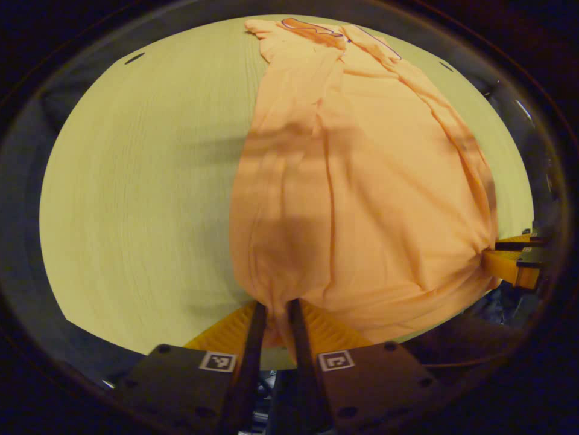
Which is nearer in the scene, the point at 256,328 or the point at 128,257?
the point at 256,328

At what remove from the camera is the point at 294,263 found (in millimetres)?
122

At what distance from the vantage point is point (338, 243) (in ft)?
0.404

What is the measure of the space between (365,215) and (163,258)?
0.499 feet

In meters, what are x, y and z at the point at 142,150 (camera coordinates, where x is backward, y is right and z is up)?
(-0.126, -0.130, 0.070)

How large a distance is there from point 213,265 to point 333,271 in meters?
0.083

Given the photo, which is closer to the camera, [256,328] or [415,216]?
[256,328]

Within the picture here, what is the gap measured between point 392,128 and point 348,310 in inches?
6.67

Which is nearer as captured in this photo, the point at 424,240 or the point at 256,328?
the point at 256,328

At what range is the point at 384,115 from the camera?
135mm

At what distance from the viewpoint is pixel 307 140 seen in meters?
0.129

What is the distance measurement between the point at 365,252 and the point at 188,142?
0.536 ft

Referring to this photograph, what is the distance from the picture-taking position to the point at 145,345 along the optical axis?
11.0 cm

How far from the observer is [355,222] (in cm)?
12.5

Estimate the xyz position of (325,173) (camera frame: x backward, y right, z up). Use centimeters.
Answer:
(-12.7, 2.5, 3.4)

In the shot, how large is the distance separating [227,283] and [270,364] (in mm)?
95

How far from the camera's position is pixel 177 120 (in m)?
0.131

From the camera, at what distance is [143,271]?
117 mm

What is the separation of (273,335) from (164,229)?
121 mm

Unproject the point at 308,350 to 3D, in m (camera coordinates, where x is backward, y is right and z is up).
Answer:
(-0.069, 0.010, -0.069)

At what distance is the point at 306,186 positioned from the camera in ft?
0.406
